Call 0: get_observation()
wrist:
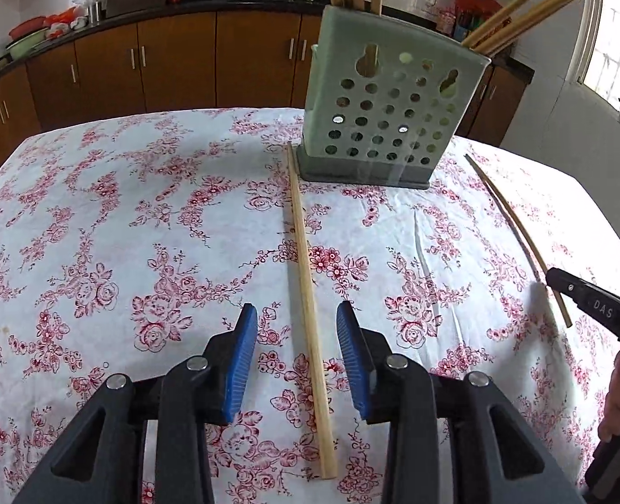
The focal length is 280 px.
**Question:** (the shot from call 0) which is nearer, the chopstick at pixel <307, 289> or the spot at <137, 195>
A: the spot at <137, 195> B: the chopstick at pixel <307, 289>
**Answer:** B: the chopstick at pixel <307, 289>

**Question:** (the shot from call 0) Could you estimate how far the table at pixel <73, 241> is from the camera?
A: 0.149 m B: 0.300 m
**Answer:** A: 0.149 m

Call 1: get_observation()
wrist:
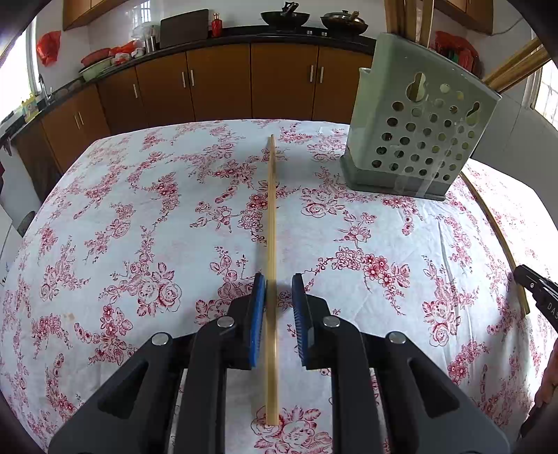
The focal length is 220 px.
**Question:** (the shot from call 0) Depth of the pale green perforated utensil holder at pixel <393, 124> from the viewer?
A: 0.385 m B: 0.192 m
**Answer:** B: 0.192 m

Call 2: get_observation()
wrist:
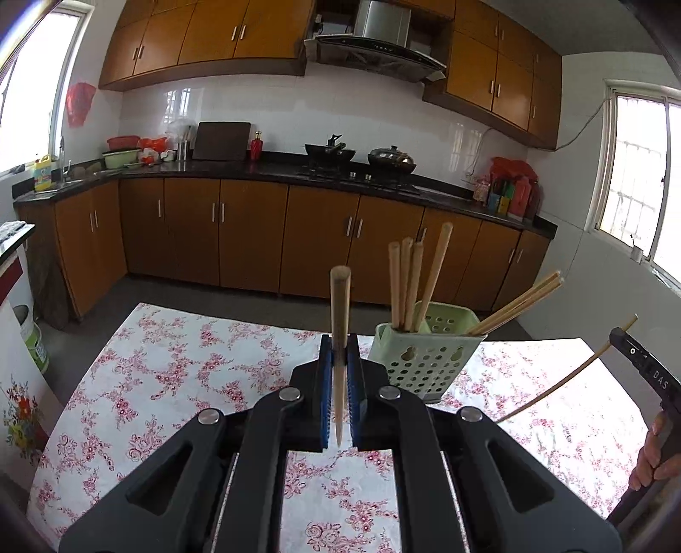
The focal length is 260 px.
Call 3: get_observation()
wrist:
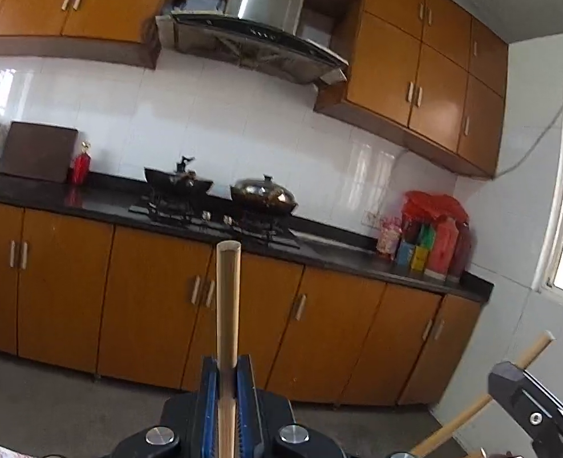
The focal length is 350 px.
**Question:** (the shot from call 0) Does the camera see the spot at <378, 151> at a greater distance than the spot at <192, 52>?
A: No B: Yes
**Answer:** A: No

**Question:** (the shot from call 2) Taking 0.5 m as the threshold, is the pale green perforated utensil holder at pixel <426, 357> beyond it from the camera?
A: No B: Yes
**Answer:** A: No

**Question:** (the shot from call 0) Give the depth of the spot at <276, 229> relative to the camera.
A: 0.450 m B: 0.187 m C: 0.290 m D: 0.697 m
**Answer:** B: 0.187 m

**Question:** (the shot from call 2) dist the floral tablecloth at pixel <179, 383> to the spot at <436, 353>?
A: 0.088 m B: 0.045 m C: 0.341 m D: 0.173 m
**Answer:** C: 0.341 m

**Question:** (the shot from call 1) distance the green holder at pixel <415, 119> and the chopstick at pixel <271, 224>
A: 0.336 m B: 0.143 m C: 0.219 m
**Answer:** B: 0.143 m

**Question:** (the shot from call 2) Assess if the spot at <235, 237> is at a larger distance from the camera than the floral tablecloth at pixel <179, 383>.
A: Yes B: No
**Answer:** A: Yes

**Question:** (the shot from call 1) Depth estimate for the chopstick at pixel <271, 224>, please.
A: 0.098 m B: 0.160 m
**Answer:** B: 0.160 m

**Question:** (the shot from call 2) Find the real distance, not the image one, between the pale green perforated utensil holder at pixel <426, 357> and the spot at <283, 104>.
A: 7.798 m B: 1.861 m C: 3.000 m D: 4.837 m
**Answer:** B: 1.861 m

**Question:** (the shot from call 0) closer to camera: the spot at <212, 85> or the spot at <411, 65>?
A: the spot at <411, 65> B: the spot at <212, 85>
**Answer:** A: the spot at <411, 65>

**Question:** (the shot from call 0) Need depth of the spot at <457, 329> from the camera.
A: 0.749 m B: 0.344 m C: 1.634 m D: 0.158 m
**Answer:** D: 0.158 m

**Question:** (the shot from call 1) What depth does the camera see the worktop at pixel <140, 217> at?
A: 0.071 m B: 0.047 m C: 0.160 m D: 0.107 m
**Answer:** C: 0.160 m

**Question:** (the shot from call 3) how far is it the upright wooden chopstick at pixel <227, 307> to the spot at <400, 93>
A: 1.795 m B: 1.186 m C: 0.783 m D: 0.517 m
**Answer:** A: 1.795 m

